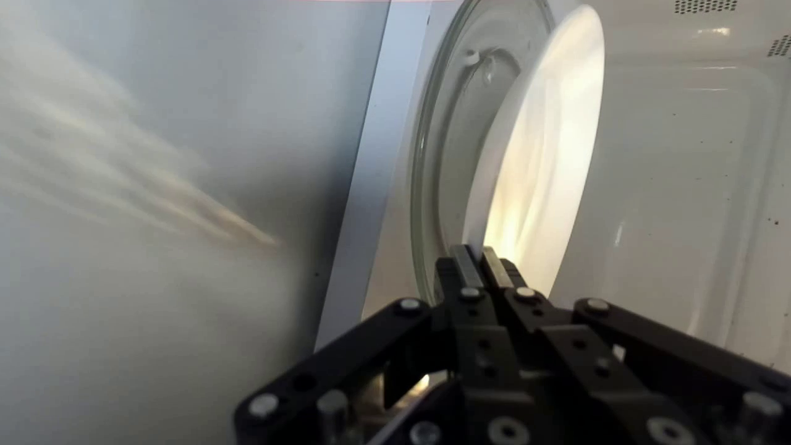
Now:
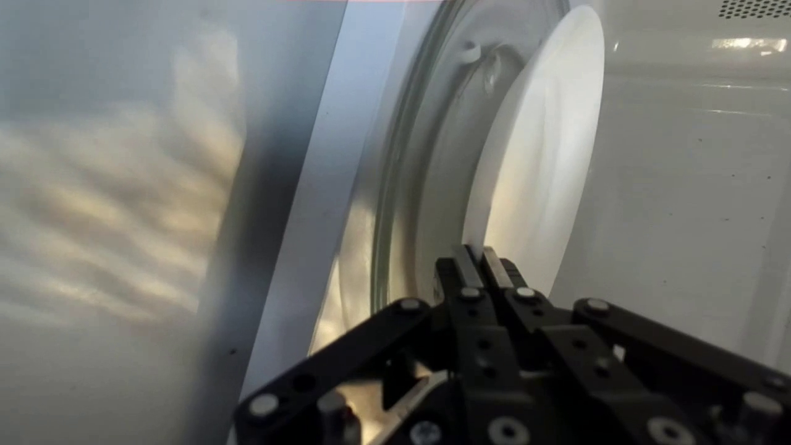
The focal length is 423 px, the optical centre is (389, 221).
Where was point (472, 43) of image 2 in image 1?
[472, 51]
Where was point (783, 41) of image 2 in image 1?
[725, 28]
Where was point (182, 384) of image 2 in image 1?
[287, 293]
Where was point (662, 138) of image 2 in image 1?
[642, 114]
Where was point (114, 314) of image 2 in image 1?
[253, 238]
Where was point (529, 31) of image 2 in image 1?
[519, 36]
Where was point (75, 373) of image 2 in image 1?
[235, 273]
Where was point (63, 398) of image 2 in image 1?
[229, 288]
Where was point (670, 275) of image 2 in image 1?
[653, 229]
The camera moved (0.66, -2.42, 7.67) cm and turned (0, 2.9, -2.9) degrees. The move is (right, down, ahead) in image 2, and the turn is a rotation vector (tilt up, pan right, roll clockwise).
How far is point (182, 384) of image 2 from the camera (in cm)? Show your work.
Match in image 1: (287, 293)
Lens distortion: small
Corrected for the turn = (287, 293) rotated by (0, -2.9, 2.9) degrees = (260, 288)
Shift in y = 288 - 384 = -96 px
Pixels from centre = 288 - 221 = 67 px
Depth = (focal length * move down - pixels from centre * move ahead) / shift = (423 * (-2.42) - 67 * 7.67) / (-96) = (-1023.66 - 513.89) / (-96) = -1537.55 / (-96) = 16.0 cm
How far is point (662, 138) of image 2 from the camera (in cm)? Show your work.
Match in image 1: (642, 114)
Lens distortion: small
Corrected for the turn = (642, 114) rotated by (0, -2.9, 2.9) degrees = (619, 129)
Shift in x = 619 - 662 = -43 px
Pixels from centre = 619 - 389 = 230 px
Depth = (focal length * move right - pixels from centre * move ahead) / shift = (423 * 0.66 - 230 * 7.67) / (-43) = (279.18 - 1764.1) / (-43) = -1484.92 / (-43) = 34.5 cm
